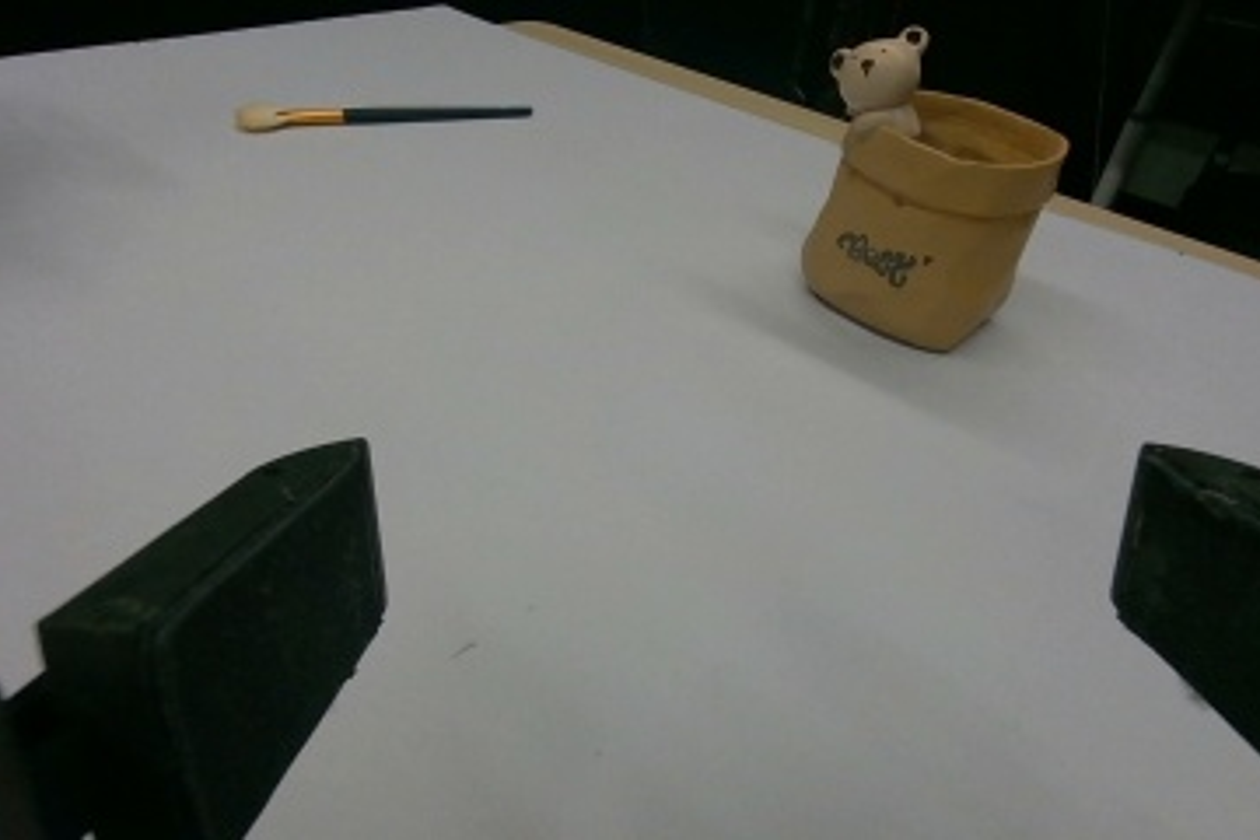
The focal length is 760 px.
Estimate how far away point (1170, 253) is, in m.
0.391
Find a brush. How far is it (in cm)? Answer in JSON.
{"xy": [376, 117], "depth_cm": 43.8}
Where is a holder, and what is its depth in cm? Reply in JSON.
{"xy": [932, 211], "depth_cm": 26.6}
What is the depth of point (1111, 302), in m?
0.343
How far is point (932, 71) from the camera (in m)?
1.880
